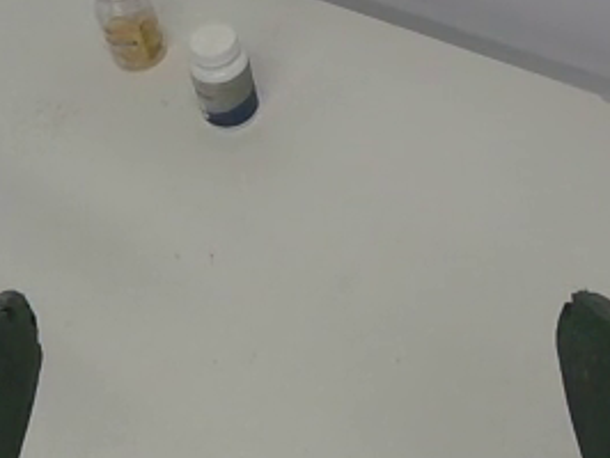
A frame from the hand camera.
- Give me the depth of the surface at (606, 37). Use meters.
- Roughly 0.739 m.
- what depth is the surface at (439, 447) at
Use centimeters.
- Roughly 59.6 cm.
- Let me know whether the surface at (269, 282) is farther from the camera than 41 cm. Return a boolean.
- True
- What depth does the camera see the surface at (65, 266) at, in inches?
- Roughly 28.1 in.
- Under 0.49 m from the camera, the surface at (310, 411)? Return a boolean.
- False
